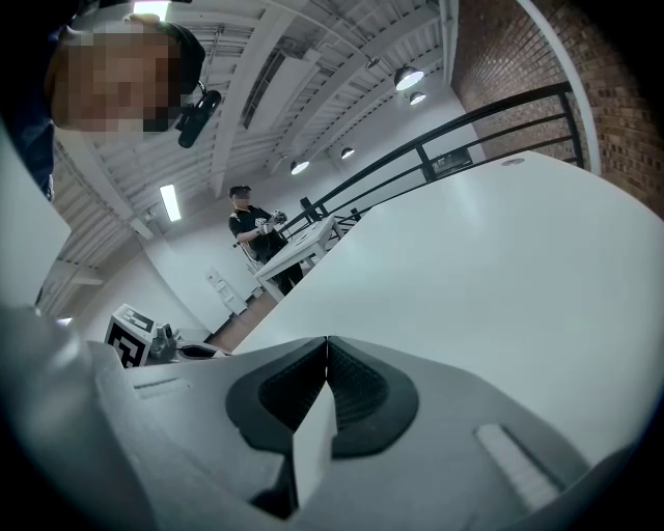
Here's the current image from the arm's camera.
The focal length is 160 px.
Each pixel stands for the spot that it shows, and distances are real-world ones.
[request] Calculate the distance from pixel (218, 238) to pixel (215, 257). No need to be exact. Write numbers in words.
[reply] forty-eight centimetres
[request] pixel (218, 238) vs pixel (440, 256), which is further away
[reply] pixel (218, 238)
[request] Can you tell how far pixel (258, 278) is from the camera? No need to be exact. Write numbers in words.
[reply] one hundred six centimetres
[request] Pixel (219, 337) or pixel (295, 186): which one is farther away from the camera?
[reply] pixel (295, 186)
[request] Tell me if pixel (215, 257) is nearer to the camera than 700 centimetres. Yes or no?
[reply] yes
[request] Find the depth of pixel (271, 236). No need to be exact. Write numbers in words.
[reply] one hundred fifty centimetres
